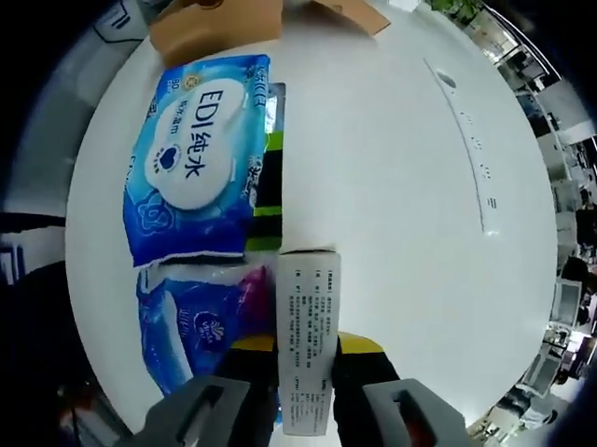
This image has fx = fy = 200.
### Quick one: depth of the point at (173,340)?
approx. 83 mm

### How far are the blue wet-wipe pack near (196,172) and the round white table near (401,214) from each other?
approx. 159 mm

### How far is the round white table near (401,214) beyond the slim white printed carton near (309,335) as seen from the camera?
approx. 72 mm

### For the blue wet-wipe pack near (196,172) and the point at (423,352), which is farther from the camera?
the point at (423,352)

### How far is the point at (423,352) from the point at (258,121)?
approx. 248 mm

